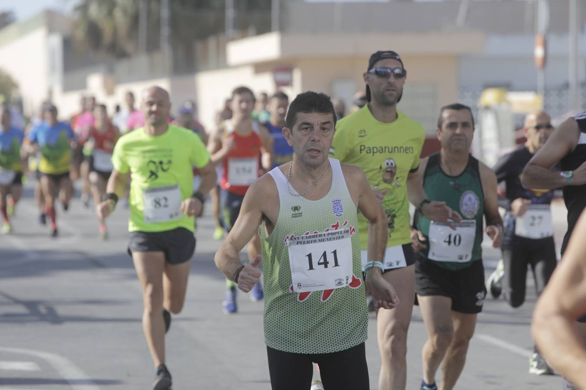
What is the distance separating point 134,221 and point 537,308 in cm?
511

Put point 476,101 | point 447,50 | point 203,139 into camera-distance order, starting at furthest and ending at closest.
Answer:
point 476,101
point 447,50
point 203,139

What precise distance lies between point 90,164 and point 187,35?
3535cm

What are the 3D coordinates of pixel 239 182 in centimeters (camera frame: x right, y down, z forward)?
(-56, -13, 1049)

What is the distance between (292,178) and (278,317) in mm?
615

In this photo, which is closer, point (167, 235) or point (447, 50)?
point (167, 235)

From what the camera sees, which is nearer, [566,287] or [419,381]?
[566,287]

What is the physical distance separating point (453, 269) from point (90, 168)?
11787 millimetres

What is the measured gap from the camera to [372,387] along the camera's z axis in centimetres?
686

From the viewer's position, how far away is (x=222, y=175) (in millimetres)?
10852

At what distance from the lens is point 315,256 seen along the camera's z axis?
171 inches

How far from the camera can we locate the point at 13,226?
17938 mm

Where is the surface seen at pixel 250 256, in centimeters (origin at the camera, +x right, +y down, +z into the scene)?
(-44, 64, 1038)

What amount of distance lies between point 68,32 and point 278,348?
70497 mm

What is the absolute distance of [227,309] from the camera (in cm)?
963

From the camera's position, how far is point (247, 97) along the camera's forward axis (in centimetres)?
1009

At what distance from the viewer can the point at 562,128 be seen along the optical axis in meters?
4.65

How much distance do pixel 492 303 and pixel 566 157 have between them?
5608 mm

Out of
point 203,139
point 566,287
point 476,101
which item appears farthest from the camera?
point 476,101

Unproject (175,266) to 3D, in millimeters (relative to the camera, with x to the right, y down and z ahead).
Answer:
(-822, 500, 7016)

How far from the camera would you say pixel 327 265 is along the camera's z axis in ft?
14.3

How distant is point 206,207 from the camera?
70.5 feet

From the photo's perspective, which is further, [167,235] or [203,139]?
[203,139]
